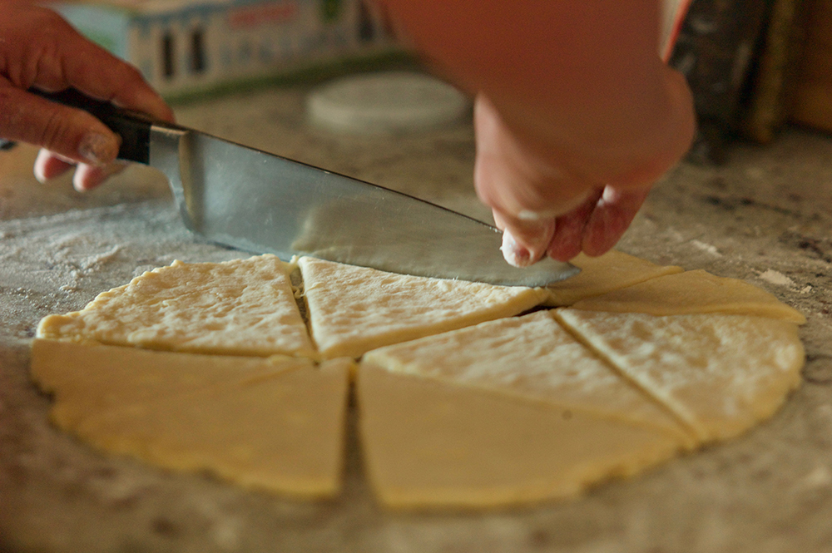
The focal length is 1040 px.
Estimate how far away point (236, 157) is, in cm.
54.4
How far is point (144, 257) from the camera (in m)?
0.561
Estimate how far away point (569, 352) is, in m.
0.453
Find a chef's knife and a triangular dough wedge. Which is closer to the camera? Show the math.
Chef's knife: at (309, 206), depth ≈ 54.0 cm
Triangular dough wedge: at (487, 446), depth ≈ 40.0 cm
Compare the depths: 40.0 < 54.0
Closer: triangular dough wedge
